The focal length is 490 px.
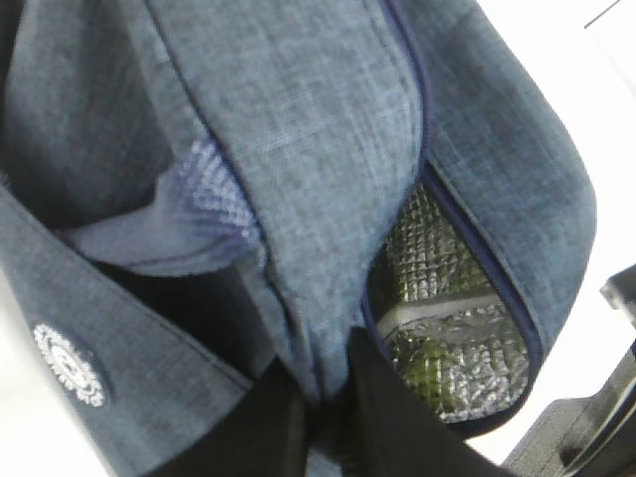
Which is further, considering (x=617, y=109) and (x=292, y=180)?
(x=617, y=109)

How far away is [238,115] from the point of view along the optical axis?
8.7 cm

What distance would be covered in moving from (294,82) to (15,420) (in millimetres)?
219

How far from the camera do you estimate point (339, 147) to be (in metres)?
0.095

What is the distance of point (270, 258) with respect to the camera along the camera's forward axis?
3.41 inches

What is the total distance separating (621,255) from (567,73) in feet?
0.796

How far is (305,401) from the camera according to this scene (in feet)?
0.273

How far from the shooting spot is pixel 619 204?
53.2cm

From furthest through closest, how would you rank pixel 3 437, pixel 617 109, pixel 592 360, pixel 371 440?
pixel 617 109, pixel 592 360, pixel 3 437, pixel 371 440

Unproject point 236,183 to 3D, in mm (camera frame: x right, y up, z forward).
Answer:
(-15, 7, 86)

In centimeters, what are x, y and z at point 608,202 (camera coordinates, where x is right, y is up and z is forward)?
(30.8, 2.2, 52.3)

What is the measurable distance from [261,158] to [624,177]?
0.596 m

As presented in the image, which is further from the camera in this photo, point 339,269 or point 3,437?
point 3,437

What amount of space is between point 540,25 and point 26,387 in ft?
2.151

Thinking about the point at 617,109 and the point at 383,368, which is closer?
the point at 383,368

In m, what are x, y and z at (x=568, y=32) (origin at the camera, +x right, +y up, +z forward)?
(0.331, 0.251, 0.651)

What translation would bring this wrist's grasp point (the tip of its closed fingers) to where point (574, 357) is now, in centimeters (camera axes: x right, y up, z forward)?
(20.6, -7.4, 28.2)

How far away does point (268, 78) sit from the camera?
91 mm

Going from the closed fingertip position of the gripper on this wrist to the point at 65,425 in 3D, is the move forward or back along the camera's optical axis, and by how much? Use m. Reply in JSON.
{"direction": "forward", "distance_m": 0.106}

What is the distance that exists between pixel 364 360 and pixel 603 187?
1.748ft

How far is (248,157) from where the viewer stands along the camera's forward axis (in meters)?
0.086

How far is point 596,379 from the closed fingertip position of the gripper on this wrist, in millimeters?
373

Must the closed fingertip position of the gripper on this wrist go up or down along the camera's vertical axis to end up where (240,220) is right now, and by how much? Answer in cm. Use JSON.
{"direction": "up", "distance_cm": 3.6}

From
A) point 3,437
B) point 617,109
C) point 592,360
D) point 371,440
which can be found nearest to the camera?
point 371,440

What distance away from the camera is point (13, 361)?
227mm

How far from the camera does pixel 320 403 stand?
3.43 inches

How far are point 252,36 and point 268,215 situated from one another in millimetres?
34
